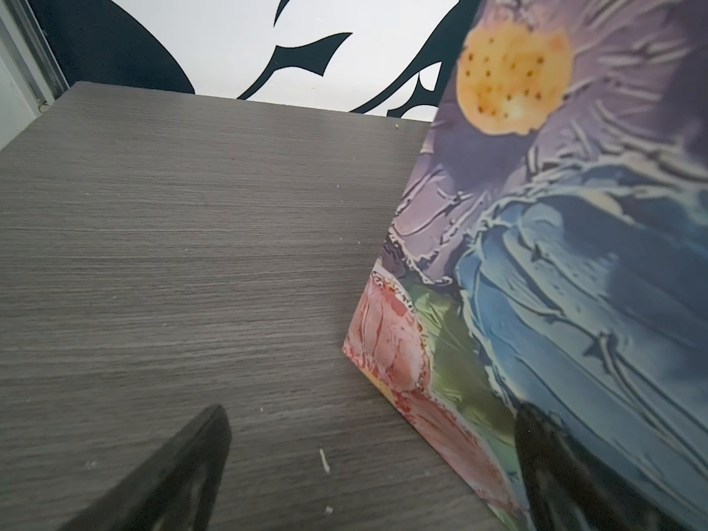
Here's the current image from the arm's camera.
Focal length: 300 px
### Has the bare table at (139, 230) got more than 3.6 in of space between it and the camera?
yes

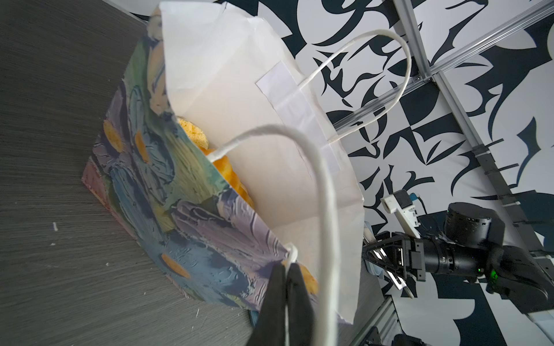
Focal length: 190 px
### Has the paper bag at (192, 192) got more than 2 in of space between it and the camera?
yes

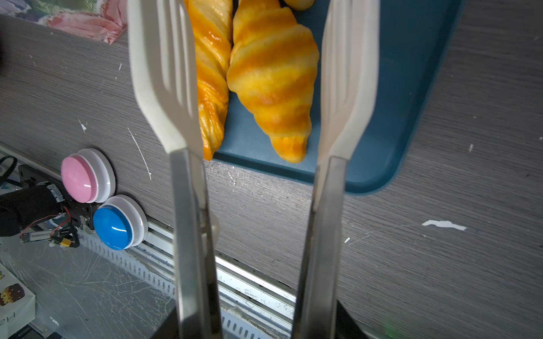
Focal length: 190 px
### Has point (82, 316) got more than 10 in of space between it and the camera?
yes

